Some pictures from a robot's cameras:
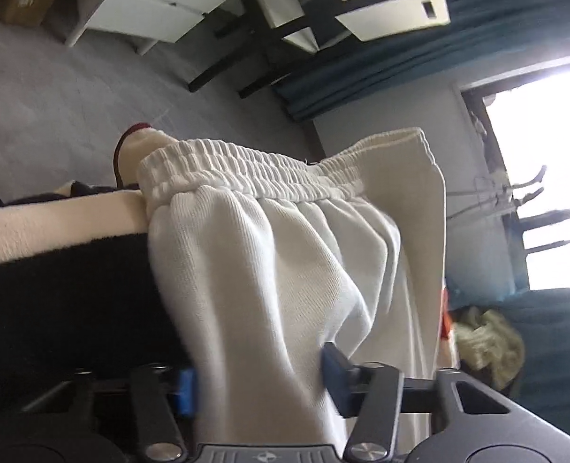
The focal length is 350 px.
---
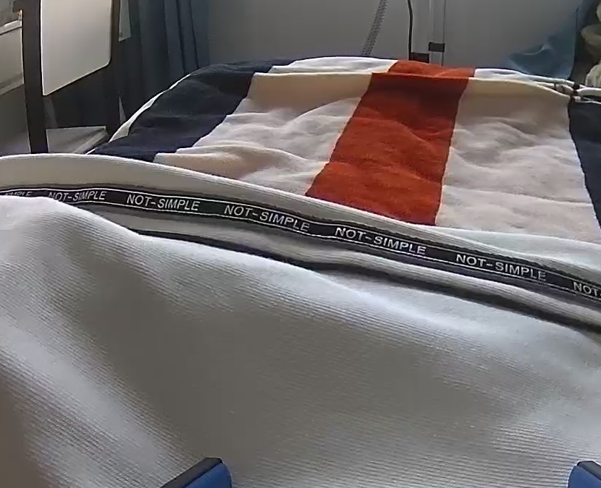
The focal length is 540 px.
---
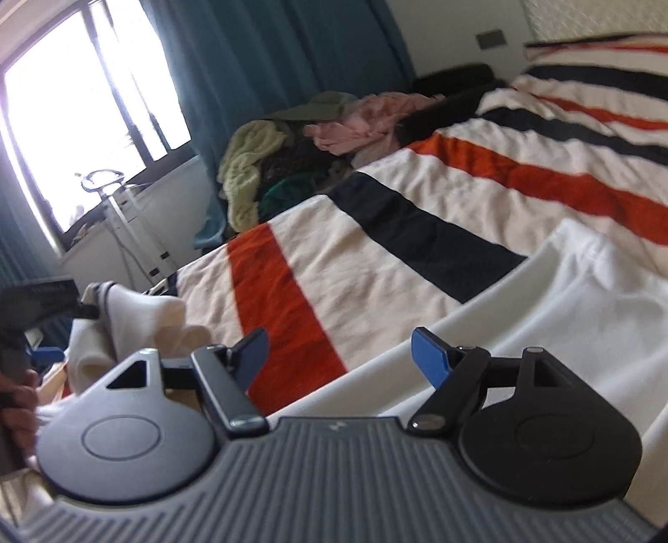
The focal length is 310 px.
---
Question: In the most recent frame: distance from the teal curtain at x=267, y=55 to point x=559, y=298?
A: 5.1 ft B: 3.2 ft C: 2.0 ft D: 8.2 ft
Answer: A

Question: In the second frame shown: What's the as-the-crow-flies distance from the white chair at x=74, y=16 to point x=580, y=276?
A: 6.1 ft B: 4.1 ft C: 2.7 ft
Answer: B

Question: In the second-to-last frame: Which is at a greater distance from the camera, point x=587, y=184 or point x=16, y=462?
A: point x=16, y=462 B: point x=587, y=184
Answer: B

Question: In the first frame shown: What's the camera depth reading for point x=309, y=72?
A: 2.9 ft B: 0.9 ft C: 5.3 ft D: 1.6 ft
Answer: C

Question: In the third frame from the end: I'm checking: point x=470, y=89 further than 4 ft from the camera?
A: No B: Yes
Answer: B

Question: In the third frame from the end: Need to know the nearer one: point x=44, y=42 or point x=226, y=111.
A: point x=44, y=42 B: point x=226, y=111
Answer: A

